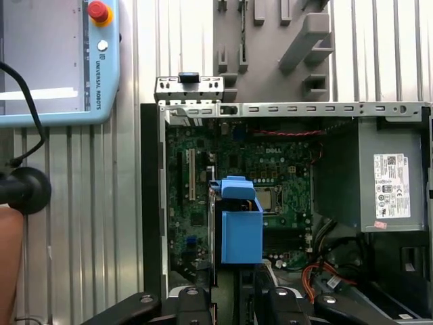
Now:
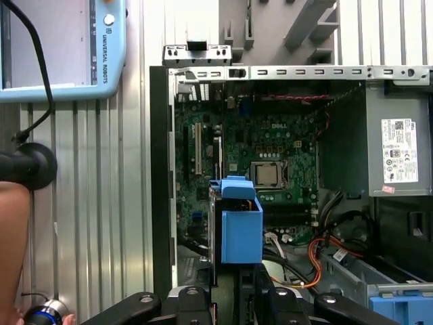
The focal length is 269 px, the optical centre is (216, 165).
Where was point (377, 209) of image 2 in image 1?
[371, 234]
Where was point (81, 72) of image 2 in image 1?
[75, 98]
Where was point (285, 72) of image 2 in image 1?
[276, 108]
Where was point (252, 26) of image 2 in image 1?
[246, 50]
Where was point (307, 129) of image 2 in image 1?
[301, 154]
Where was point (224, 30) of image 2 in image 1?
[218, 55]
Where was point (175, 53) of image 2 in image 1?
[167, 86]
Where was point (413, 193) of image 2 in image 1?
[405, 229]
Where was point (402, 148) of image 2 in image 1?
[395, 183]
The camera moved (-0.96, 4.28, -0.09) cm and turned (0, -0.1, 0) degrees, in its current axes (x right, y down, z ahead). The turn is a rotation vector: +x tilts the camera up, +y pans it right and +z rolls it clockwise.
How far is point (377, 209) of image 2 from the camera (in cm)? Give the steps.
Same point in image 1: (371, 234)
Lens distortion: small
With the camera's turn undone = (371, 234) rotated by (0, 0.1, 0) degrees = (372, 234)
Disparity in y = 234 - 209 = 25 px
Pixels from centre = 234 - 165 = 69 px
Depth = (focal length * move down - pixels from centre * move ahead) / disparity = (269 * 4.28 - 69 * (-0.09)) / 25 = (1151.32 - (-6.21)) / 25 = 1157.53 / 25 = 46.3 cm
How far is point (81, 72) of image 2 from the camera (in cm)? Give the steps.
Same point in image 1: (75, 98)
Lens distortion: small
With the camera's turn undone = (75, 98) rotated by (0, 0.1, 0) degrees = (76, 98)
Disparity in y = 98 - 72 = 26 px
Pixels from centre = 98 - 165 = -67 px
Depth = (focal length * move down - pixels from centre * move ahead) / disparity = (269 * 4.28 - (-67) * (-0.09)) / 26 = (1151.32 - 6.03) / 26 = 1145.29 / 26 = 44.0 cm
